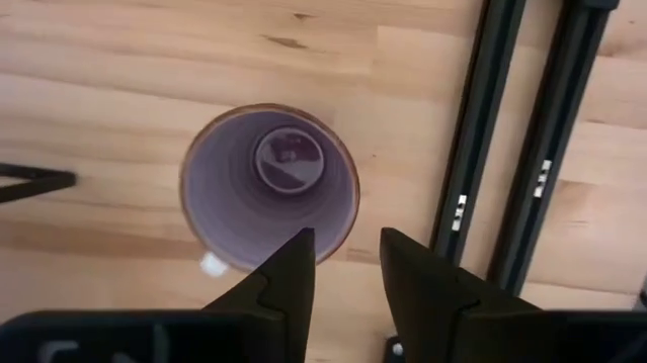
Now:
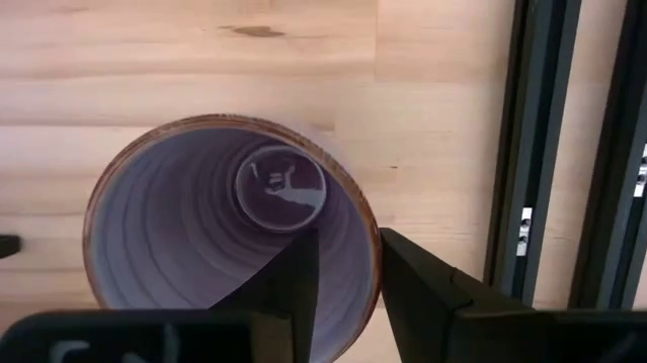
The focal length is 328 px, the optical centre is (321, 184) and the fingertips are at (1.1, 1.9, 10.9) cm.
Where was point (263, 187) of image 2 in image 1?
[276, 159]
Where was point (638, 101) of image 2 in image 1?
[543, 130]
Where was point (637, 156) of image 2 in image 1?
[538, 168]
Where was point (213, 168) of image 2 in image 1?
[247, 142]
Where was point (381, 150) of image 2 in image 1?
[366, 142]
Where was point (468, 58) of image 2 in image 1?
[435, 83]
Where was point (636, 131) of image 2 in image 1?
[539, 151]
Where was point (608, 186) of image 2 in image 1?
[519, 188]
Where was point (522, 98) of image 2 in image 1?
[467, 117]
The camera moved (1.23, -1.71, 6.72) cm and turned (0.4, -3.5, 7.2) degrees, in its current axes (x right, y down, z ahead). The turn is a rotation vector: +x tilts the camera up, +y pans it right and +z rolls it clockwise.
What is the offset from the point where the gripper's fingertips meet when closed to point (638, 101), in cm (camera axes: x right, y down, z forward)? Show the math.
Match in image 1: (543, 130)
Lens distortion: small
Corrected for the turn = (543, 130) rotated by (-0.4, 3.5, -7.2) degrees = (564, 100)
Disparity in x = 564 - 638 = -74 px
Pixels from centre = 564 - 321 = 243 px
Depth = (focal length * move right - pixels from centre * move ahead) / disparity = (328 * 1.23 - 243 * 6.72) / (-74) = (403.44 - 1632.96) / (-74) = -1229.52 / (-74) = 16.6 cm
Right of the camera: about 16.3 cm
Down from the camera: about -4.2 cm
From the fingertips = (right, down, depth) - fingertips = (16.3, -4.2, 16.6) - (1.1, 1.9, 10.9) = (15.2, -6.1, 5.7) cm
Between the fingers? no
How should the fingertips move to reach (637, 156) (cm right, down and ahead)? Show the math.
Match in image 1: (538, 168)
Lens distortion: small
Corrected for the turn = (538, 168) rotated by (-0.4, 3.5, -7.2) degrees = (564, 140)
Disparity in x = 564 - 637 = -73 px
Pixels from centre = 564 - 321 = 243 px
Depth = (focal length * move right - pixels from centre * move ahead) / disparity = (328 * 1.23 - 243 * 6.72) / (-73) = (403.44 - 1632.96) / (-73) = -1229.52 / (-73) = 16.8 cm
Right of the camera: about 16.4 cm
Down from the camera: about -1.5 cm
From the fingertips = (right, down, depth) - fingertips = (16.4, -1.5, 16.8) - (1.1, 1.9, 10.9) = (15.3, -3.4, 5.9) cm
Between the fingers? no
